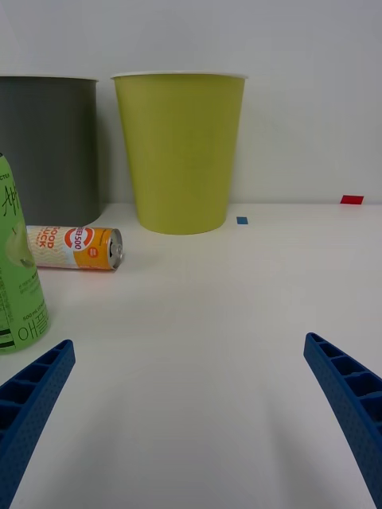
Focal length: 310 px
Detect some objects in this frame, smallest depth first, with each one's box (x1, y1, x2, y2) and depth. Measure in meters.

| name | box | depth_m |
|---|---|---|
| orange and white can | [27, 226, 123, 270] | 0.376 |
| yellow-green bin | [112, 72, 246, 235] | 0.425 |
| dark gray bin | [0, 76, 100, 226] | 0.444 |
| blue square | [236, 216, 248, 224] | 0.571 |
| red square | [341, 195, 364, 205] | 0.649 |

